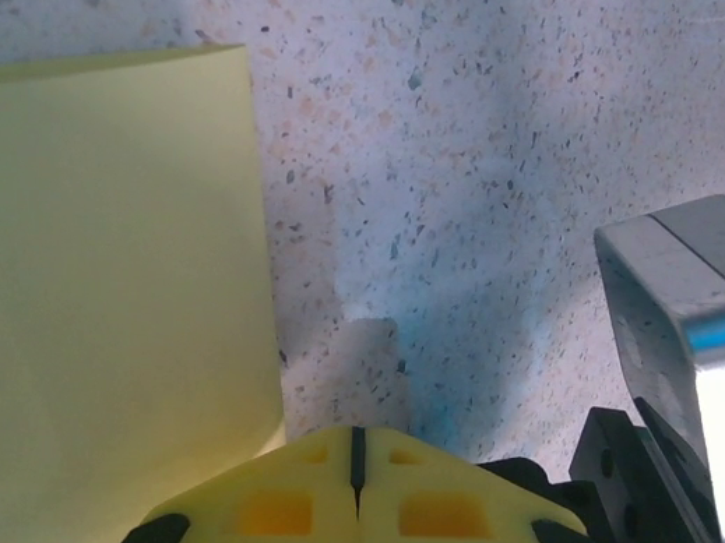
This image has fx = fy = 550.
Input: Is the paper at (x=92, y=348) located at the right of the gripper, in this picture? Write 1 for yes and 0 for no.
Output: 0
